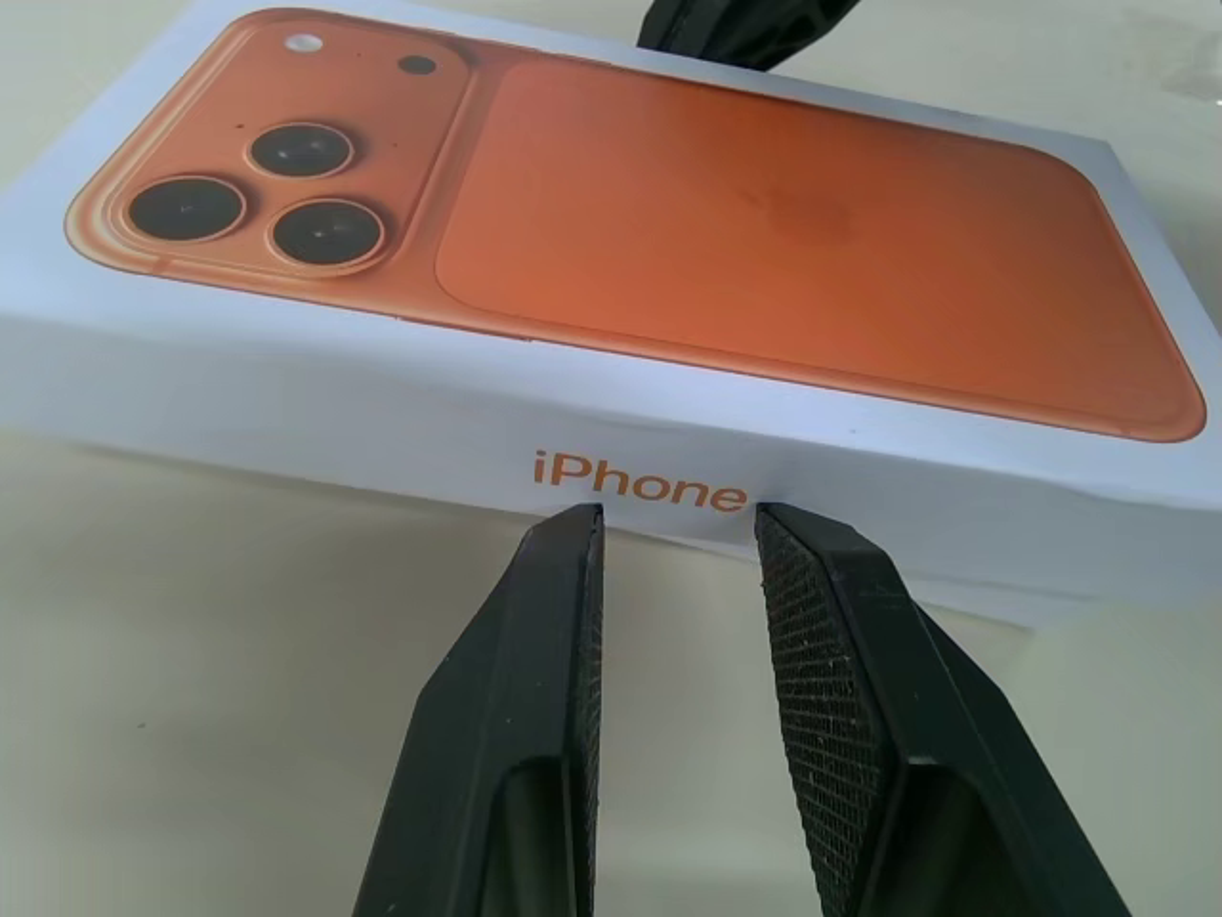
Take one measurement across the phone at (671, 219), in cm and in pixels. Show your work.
True span ~ 16.2 cm
Endpoints: (139, 127), (1153, 303)
Span in the image = sqrt((1153 - 139)**2 + (303 - 127)**2) = 1029 px
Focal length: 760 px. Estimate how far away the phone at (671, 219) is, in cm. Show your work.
Distance = focal length * true span / span in the image = 760 * 16.2 / 1029 = 12.0 cm
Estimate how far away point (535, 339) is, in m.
0.10
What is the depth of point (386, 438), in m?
0.10
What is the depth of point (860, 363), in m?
0.10
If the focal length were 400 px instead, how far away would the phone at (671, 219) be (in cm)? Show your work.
Distance = focal length * true span / span in the image = 400 * 16.2 / 1029 = 6.3 cm
